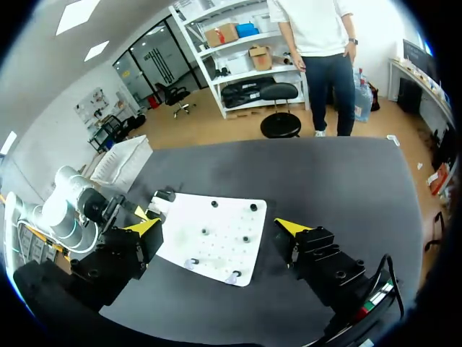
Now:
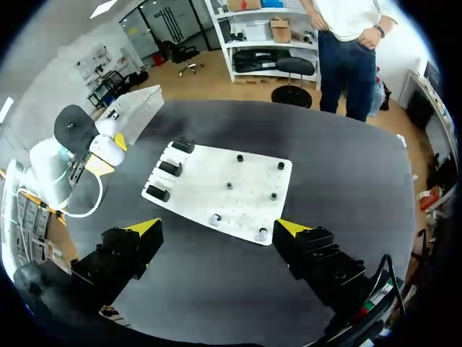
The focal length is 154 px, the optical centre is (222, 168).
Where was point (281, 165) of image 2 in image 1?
[254, 206]
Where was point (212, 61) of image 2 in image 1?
[204, 100]
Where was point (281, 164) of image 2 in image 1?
[254, 206]
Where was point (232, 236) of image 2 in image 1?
[210, 278]
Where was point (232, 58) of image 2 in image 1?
[220, 94]
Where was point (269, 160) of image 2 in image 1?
[242, 203]
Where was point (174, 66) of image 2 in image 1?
[168, 109]
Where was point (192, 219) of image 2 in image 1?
[173, 262]
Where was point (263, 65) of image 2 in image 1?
[250, 96]
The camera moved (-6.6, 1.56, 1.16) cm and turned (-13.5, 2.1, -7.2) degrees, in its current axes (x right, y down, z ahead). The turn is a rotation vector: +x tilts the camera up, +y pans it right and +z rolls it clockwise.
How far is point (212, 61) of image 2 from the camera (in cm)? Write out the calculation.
Same point in image 1: (204, 100)
Lens distortion: too large to triangulate
Depth: about 252.0 cm
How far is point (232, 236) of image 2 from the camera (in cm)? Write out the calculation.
Same point in image 1: (210, 278)
Lens distortion: too large to triangulate
Depth: about 23.5 cm
